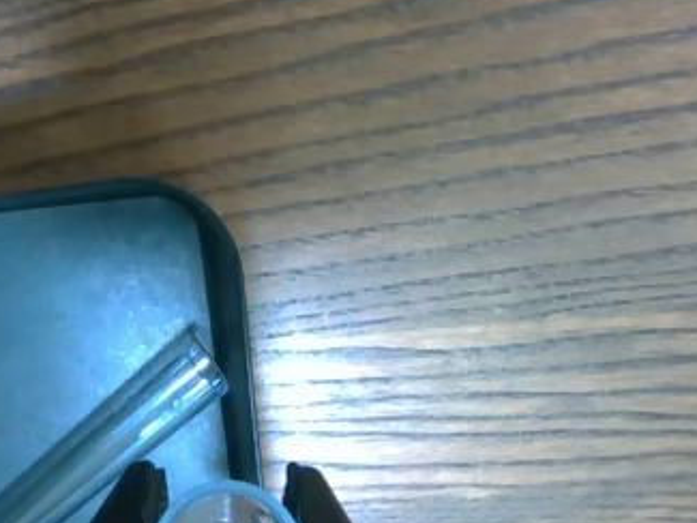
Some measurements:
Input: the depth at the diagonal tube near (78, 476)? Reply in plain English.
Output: The camera is 19.0 cm from the diagonal tube near (78, 476).
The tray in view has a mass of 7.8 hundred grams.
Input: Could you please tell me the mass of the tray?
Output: The tray has a mass of 7.8 hundred grams.
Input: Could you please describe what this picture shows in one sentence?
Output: A clear tube lies diagonally on a dark tray resting on a wood-grain surface, with black gripper fingers and the rim of a clear round object at the bottom edge.
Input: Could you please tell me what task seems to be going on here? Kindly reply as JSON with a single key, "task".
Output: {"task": "handling clear tubes or containers with a gripper near a tray"}
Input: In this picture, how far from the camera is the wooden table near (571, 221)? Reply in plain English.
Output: 20.2 cm.
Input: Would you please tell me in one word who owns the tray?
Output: Unknown
